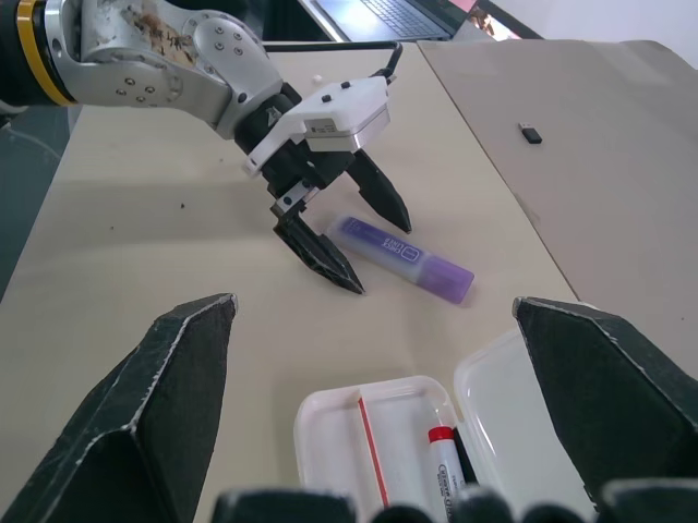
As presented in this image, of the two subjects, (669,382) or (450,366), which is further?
(450,366)

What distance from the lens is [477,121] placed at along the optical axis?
471 mm

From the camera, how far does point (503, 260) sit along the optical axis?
1.102ft

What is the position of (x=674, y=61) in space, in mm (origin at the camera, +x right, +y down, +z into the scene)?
(489, -299, 641)

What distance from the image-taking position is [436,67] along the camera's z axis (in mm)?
551

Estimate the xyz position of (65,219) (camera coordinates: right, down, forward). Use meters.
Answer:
(-0.210, -0.032, 0.321)

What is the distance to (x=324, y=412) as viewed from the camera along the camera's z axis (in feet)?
0.798

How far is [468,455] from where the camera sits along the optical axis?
222 millimetres

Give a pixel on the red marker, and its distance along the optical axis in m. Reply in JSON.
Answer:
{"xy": [441, 440], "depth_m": 0.226}

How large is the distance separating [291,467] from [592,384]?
0.185 metres

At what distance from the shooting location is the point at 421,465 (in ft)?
0.738

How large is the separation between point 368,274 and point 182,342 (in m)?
0.247

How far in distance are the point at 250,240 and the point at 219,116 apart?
0.091 m

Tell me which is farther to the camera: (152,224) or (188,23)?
(152,224)

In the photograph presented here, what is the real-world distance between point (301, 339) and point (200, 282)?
83 mm

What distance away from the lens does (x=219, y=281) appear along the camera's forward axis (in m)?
0.298

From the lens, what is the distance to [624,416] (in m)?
0.068

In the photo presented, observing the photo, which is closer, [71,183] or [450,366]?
[450,366]
